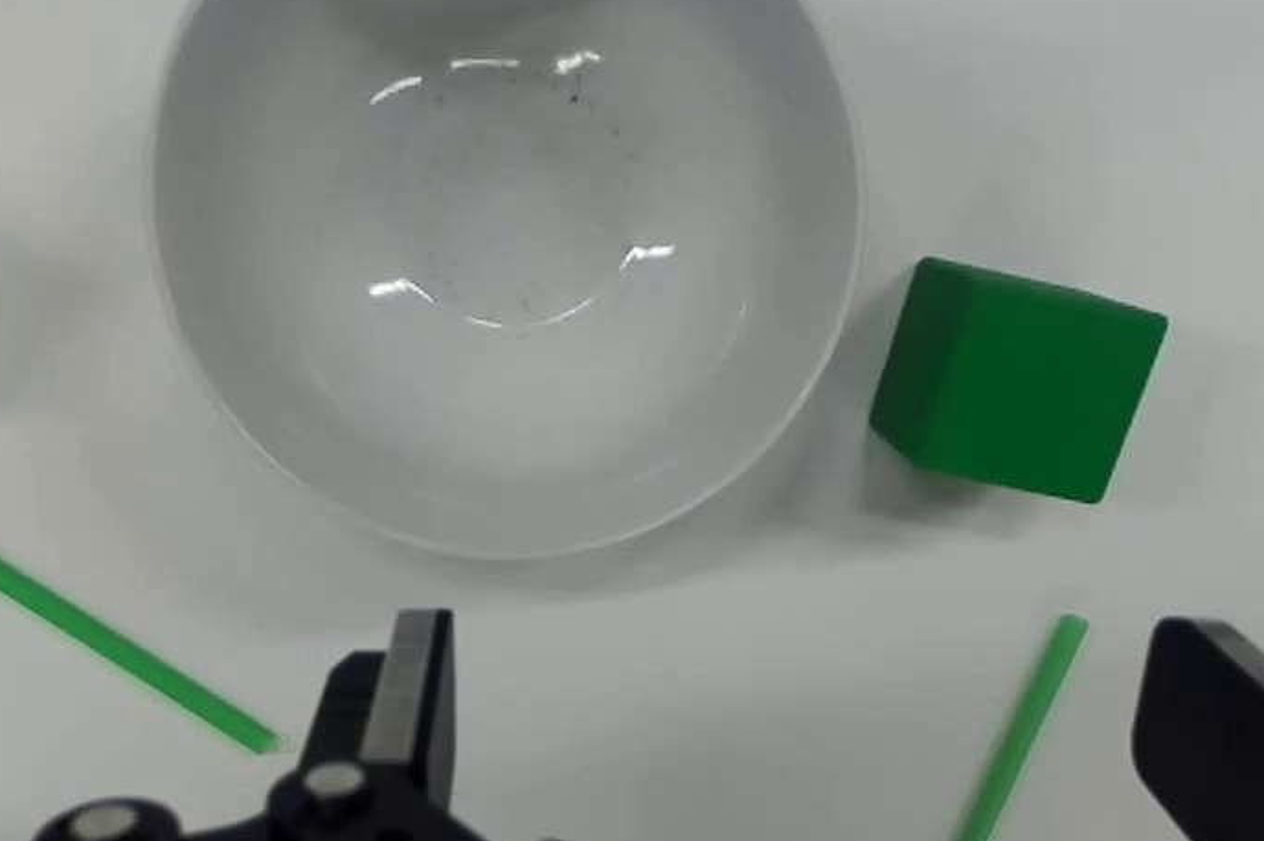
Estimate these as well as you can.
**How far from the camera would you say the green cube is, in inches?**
approx. 13 inches

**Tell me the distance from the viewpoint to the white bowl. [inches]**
approx. 14 inches

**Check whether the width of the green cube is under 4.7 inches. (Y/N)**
Y

